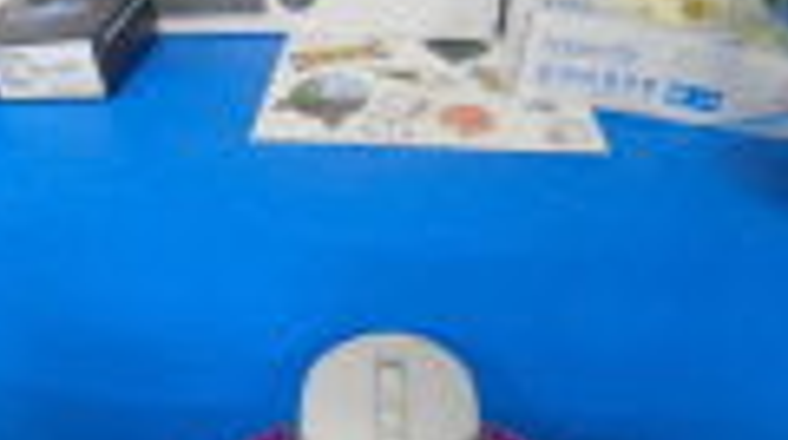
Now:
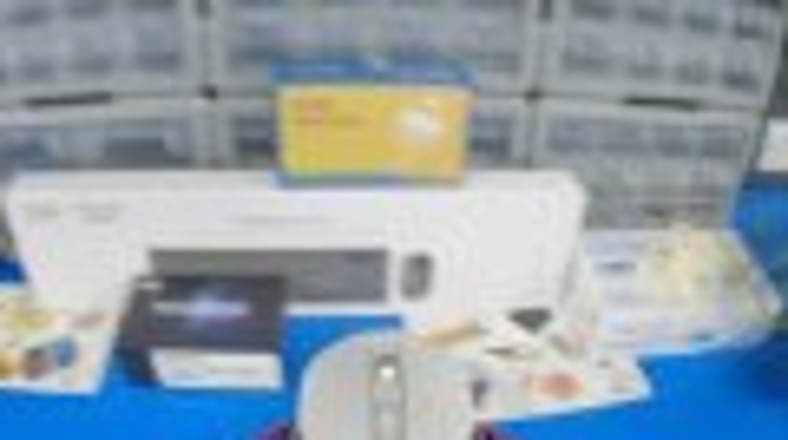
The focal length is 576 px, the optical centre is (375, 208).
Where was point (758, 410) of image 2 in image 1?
[781, 216]
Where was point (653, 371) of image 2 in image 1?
[616, 127]
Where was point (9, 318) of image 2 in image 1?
out of view
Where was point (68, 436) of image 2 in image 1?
out of view
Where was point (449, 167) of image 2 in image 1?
out of view
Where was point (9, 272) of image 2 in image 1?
out of view
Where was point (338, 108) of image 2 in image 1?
out of view
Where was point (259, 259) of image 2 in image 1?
out of view
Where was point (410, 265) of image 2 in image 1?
out of view
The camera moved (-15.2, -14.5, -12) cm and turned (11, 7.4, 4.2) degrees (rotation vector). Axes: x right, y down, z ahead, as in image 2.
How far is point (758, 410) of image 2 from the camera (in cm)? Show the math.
Same point in image 1: (781, 216)
Lens distortion: too large to triangulate
Estimated depth ≈ 42.6 cm
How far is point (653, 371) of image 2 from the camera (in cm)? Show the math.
Same point in image 1: (616, 127)
Lens distortion: too large to triangulate
Estimated depth ≈ 47.9 cm
